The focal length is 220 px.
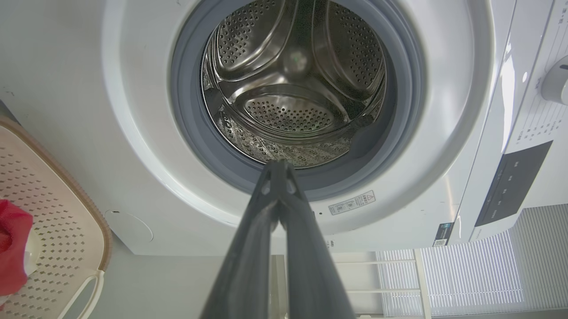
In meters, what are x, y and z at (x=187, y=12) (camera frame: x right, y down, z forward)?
(-0.115, -0.170, 0.256)

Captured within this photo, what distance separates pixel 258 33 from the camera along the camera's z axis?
612 millimetres

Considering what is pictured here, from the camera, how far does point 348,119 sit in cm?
71.8

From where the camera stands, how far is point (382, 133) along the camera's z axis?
1.075 ft

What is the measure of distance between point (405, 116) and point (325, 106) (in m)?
0.433

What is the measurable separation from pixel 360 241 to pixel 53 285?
0.529 m

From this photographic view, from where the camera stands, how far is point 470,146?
29.3 centimetres

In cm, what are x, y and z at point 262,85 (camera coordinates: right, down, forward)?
(-6.6, -21.6, 69.1)

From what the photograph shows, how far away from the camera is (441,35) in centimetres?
24.1

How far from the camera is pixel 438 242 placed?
15.85 inches

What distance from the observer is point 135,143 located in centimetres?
34.9

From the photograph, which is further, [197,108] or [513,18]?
[197,108]

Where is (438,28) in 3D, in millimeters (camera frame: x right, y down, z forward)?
(175, -141, 238)

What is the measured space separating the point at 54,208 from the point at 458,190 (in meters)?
0.651

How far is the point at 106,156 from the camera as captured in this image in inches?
14.45

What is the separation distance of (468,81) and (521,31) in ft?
0.224

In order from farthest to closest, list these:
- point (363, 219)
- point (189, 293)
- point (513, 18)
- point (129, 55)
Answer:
point (189, 293) → point (363, 219) → point (129, 55) → point (513, 18)

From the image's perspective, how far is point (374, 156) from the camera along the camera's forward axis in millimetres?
335

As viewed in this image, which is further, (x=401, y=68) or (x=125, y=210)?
(x=125, y=210)

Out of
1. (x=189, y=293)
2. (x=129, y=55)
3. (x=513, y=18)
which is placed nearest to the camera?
(x=513, y=18)

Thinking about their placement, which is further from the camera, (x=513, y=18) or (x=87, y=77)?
(x=87, y=77)

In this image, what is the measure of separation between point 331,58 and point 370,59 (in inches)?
4.15

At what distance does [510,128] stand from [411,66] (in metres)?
0.166
